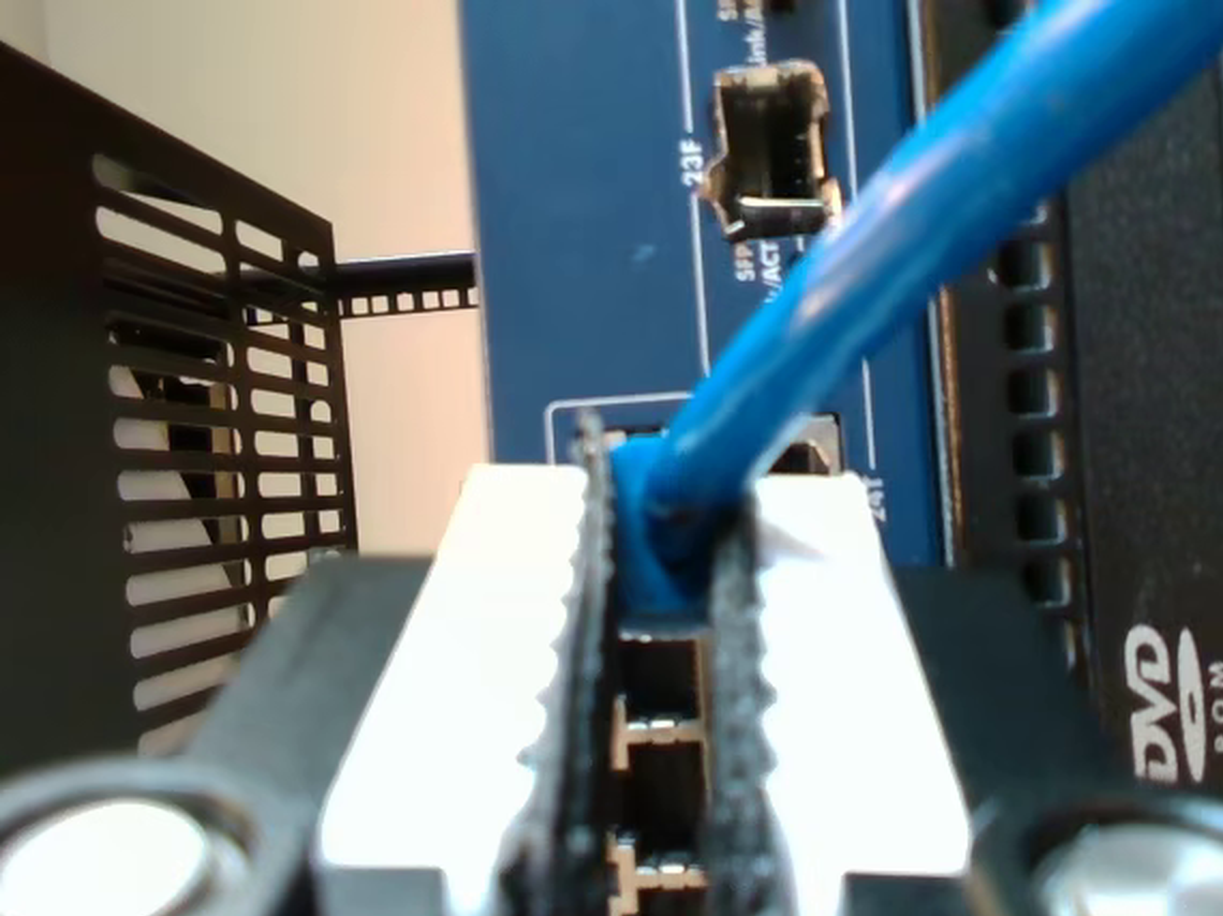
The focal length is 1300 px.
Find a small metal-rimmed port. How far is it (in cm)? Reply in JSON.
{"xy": [773, 146], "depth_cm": 13.5}
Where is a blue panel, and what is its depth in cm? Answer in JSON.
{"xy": [580, 217], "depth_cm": 13.4}
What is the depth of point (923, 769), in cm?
7.4
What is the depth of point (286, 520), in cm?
50.3
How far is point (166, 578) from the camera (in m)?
0.394
